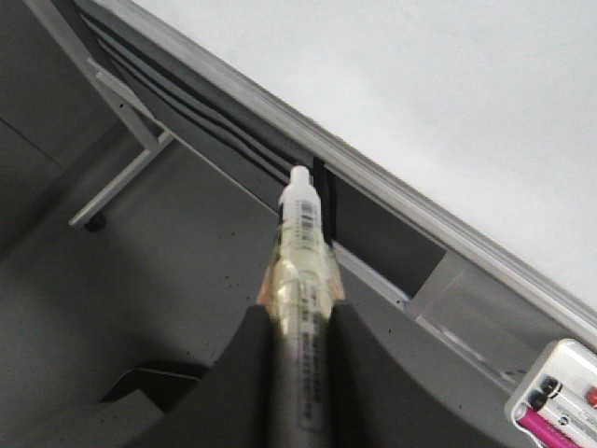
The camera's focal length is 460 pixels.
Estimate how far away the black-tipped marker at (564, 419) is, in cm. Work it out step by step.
True size ≈ 1.8 cm
Edges: (557, 429), (571, 411)
Size in the image = sqrt((571 - 557)^2 + (429 - 411)^2) = 23 px
Distance = focal length * true size / size in the image = 460 * 1.8 / 23 = 36.0 cm
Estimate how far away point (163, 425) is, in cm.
6.7
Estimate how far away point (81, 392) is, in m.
1.087
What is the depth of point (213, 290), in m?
1.132
